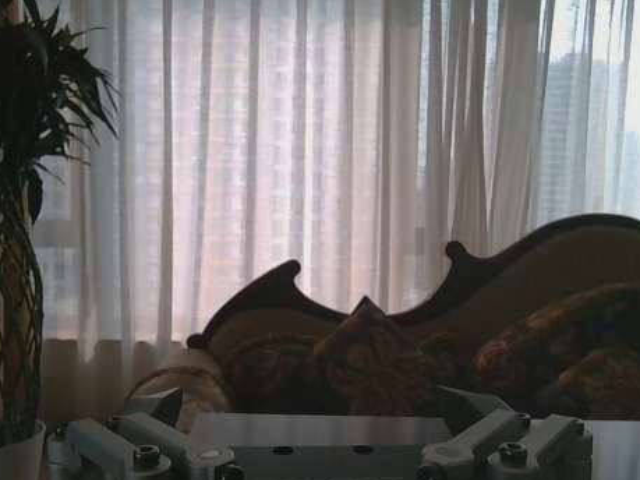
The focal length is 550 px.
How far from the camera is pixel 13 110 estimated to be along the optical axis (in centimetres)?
156.9

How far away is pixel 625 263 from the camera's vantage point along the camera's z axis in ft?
6.143

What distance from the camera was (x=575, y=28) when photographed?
2.571 m

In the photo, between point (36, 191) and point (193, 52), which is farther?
point (193, 52)

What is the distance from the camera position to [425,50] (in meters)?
2.487

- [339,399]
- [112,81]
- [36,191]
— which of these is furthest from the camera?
[112,81]

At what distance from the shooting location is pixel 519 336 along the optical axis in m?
1.668

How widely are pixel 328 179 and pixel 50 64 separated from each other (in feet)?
3.998

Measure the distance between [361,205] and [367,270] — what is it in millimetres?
288

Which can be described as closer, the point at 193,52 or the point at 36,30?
the point at 36,30

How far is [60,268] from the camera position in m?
2.387

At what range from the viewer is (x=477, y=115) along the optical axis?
250.8 centimetres

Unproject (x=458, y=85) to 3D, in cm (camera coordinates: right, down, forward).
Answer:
(60.3, -67.5, 249.9)

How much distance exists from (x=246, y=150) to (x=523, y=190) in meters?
1.263

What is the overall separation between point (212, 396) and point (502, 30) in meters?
2.065

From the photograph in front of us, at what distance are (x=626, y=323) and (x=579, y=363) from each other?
20.6 cm

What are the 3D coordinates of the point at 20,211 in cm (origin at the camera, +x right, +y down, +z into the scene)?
(-93.6, -9.0, 165.5)

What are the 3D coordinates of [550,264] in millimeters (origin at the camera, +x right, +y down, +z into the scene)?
(764, 84, 1878)

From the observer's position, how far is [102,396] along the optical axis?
2.394 meters

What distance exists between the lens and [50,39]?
1665 mm

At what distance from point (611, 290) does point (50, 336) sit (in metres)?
2.224

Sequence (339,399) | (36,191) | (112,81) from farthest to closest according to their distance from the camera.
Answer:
1. (112,81)
2. (36,191)
3. (339,399)

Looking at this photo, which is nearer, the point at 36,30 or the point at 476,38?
the point at 36,30
